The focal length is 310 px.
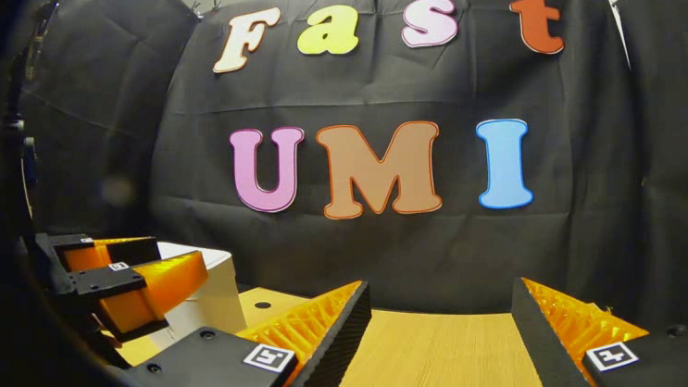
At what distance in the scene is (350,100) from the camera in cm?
94.1

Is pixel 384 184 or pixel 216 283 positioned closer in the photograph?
pixel 216 283

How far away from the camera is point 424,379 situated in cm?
48.7

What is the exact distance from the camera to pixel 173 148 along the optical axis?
3.305ft

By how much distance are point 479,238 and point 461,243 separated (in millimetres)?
53

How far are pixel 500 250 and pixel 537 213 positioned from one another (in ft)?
0.534

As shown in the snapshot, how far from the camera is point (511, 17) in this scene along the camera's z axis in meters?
0.801

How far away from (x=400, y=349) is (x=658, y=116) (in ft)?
3.473

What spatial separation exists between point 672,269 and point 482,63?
3.150 ft

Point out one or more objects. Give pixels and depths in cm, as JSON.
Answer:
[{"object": "table", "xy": [443, 375], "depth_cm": 49.1}, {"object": "bin", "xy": [206, 296], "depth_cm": 40.5}]

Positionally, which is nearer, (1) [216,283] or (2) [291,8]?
(1) [216,283]

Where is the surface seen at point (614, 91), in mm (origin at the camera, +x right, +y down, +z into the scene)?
(848, -378, 642)

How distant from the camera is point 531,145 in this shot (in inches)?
29.63

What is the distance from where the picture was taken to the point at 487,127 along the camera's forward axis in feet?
2.617

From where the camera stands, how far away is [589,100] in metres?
0.677

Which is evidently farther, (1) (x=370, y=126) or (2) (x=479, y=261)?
(1) (x=370, y=126)

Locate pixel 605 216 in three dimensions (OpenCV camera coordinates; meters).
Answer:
(0.741, 0.093, 0.643)

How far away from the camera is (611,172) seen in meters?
0.642
